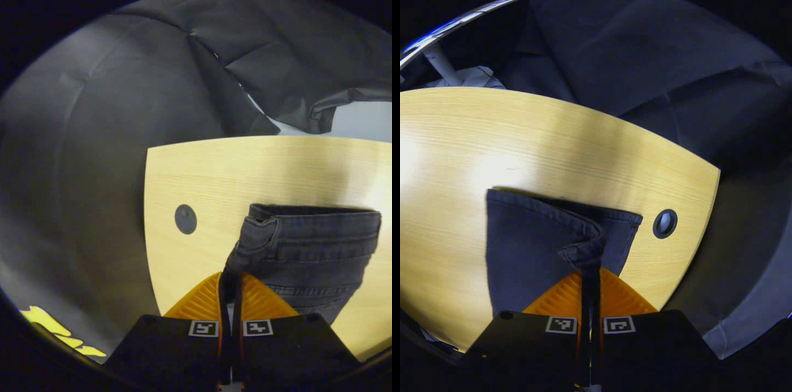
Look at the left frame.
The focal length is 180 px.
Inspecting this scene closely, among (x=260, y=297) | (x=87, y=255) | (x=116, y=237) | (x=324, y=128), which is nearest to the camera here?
(x=260, y=297)

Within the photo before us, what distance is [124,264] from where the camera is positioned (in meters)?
0.35

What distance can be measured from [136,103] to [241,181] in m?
0.29

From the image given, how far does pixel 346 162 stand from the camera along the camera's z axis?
0.13 metres

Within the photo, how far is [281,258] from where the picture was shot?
0.15 m

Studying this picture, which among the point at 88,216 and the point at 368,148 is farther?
the point at 88,216

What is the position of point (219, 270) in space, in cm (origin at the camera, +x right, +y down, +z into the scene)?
(3.3, 13.7, 25.9)

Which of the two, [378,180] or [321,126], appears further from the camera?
[321,126]

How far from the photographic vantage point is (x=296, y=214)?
0.16 metres

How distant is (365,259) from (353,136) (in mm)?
887

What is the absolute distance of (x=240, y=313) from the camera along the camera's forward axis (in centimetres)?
7.6

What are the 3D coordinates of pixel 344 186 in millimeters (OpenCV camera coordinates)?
(151, -13, 133)

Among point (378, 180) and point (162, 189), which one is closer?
point (378, 180)

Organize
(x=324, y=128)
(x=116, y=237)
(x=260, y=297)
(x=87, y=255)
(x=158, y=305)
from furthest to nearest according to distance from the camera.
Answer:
(x=324, y=128)
(x=158, y=305)
(x=116, y=237)
(x=87, y=255)
(x=260, y=297)

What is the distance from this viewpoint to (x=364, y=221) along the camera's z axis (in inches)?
4.37

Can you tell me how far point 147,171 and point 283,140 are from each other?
0.29 metres

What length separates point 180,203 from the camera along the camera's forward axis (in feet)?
1.00

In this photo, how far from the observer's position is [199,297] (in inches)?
3.90

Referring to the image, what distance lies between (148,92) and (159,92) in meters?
0.03

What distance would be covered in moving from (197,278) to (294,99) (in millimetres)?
877

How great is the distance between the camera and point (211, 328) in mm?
60

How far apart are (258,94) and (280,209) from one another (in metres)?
0.66

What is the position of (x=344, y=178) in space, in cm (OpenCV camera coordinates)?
(15.1, -2.2, 13.3)
